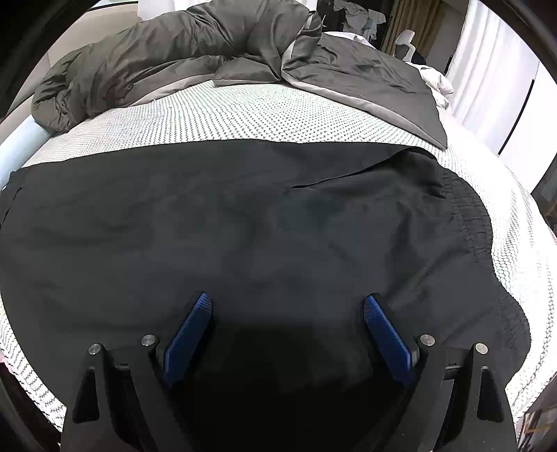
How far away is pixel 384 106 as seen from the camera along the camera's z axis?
388 mm

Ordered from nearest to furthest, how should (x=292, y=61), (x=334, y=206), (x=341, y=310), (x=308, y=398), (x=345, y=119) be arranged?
(x=308, y=398) → (x=341, y=310) → (x=334, y=206) → (x=345, y=119) → (x=292, y=61)

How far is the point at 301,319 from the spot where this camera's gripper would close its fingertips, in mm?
18

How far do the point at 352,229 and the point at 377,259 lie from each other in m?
0.03

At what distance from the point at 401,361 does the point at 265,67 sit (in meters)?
0.69

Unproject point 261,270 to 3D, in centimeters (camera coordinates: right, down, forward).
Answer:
(-1.6, 2.3, 14.7)

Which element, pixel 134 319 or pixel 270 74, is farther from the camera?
pixel 270 74

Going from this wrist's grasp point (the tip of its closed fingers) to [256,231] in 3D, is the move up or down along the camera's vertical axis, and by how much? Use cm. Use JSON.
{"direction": "up", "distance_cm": 4.0}

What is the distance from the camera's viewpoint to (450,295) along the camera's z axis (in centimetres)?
13.4

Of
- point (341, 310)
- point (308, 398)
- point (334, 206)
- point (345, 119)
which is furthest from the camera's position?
point (345, 119)

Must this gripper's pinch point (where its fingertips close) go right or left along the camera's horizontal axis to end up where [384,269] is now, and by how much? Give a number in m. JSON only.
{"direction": "right", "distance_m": 0.074}

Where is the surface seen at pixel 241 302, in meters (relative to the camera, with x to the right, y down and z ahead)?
(-0.028, 0.042, 0.133)

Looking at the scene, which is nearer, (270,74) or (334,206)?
(334,206)

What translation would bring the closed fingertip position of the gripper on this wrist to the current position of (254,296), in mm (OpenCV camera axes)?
(-21, 3, 7)

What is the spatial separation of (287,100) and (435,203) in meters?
0.35

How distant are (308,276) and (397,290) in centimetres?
6.7

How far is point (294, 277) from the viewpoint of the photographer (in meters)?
0.14

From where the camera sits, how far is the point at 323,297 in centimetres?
13.6

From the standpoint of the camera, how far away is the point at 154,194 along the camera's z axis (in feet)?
0.53

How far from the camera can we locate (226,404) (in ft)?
0.30

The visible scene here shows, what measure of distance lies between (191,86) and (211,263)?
0.61 m

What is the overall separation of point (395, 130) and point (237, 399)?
18.51 inches

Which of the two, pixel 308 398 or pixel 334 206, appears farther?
pixel 334 206

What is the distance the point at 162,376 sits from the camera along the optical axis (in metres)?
0.06

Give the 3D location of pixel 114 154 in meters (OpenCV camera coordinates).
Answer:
(-0.217, -0.105, 0.194)

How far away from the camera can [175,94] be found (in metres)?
0.41

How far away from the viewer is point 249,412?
0.09 m
